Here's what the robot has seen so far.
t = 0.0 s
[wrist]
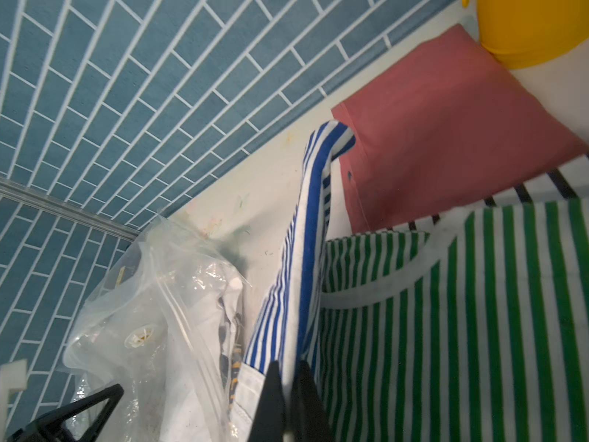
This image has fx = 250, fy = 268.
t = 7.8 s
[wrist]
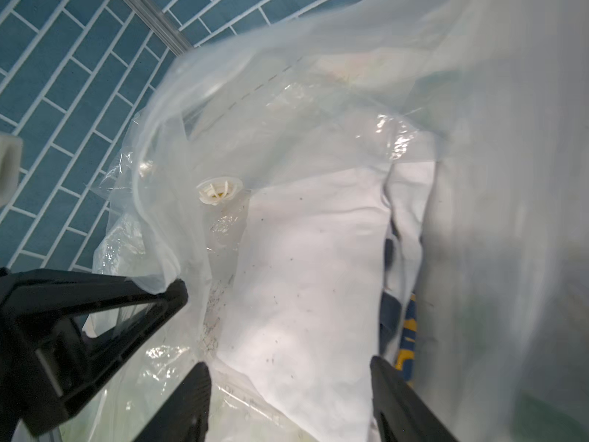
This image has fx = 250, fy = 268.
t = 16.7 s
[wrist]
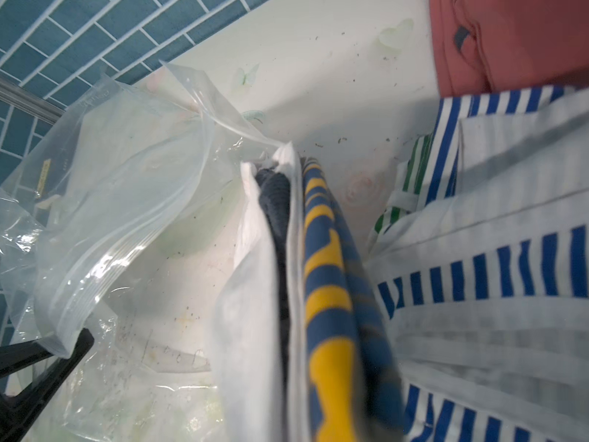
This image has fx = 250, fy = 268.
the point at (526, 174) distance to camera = 11.8 cm
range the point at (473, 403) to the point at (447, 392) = 1.1 cm
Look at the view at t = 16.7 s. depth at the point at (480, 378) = 11.6 cm
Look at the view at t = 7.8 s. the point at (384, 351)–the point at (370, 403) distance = 3.1 cm
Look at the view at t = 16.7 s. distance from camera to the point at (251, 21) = 38.3 cm
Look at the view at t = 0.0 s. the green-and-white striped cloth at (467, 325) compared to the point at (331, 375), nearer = the green-and-white striped cloth at (467, 325)
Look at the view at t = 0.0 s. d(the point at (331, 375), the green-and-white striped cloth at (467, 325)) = 10.0 cm
